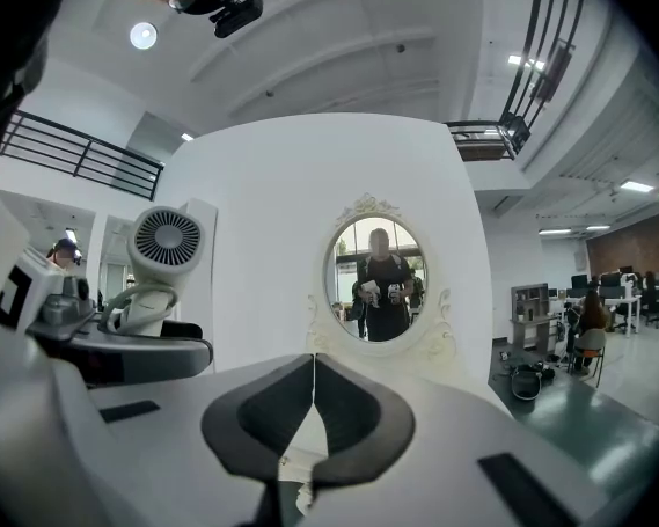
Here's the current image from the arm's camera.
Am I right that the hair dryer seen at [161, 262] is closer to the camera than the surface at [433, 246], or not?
yep

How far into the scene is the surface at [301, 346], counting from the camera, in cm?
81.4cm

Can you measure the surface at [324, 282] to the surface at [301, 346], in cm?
35.0cm

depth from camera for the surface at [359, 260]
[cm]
80.1cm

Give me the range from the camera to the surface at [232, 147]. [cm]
135.7cm

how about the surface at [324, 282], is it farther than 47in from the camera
nope

